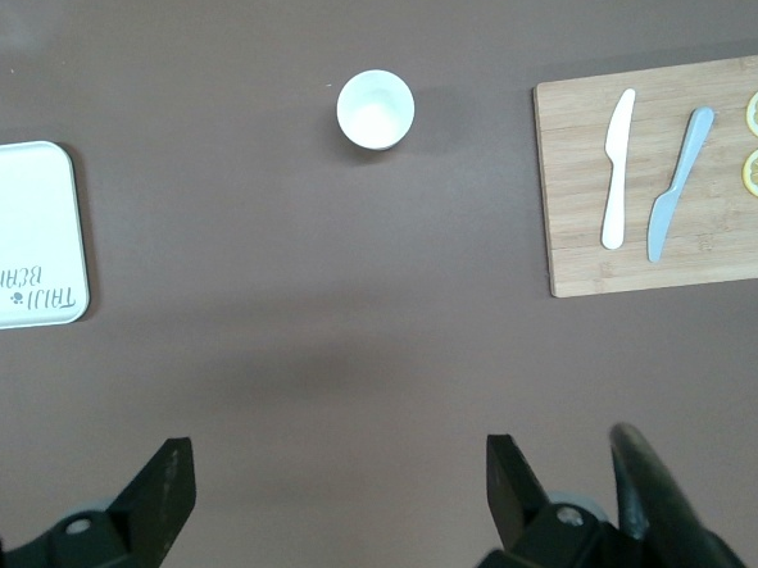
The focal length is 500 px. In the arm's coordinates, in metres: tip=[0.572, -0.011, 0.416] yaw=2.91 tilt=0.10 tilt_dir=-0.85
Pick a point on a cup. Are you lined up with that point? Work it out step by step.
Cup: at (376, 103)
Where the gripper would land: (389, 292)
Error right in the picture ≈ -0.011 m
Error up in the picture ≈ 0.213 m
Picture right, in the arm's axes = (cos(yaw), sin(yaw)) = (cos(2.91), sin(2.91)) = (-0.973, 0.230)
Picture up, in the arm's axes = (-sin(yaw), cos(yaw)) = (-0.230, -0.973)
Move = error right × picture right + error up × picture up = -0.011 × (-0.973, 0.230) + 0.213 × (-0.230, -0.973) = (-0.038, -0.210) m
Goal = tip + move = (0.572, -0.011) + (-0.038, -0.210) = (0.534, -0.221) m
Length of the move = √((-0.038)² + (-0.210)²) = 0.213 m
Lined up (within 0.02 m)? 0.213 ≥ 0.02, so no
